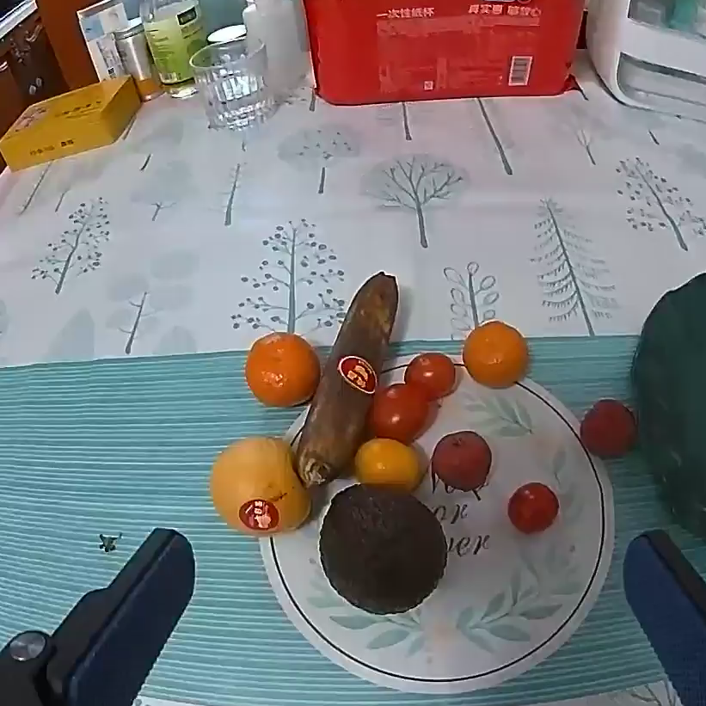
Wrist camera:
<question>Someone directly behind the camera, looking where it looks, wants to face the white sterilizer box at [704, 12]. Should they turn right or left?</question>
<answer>right</answer>
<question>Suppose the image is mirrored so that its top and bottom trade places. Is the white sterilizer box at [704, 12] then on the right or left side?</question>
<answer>right</answer>
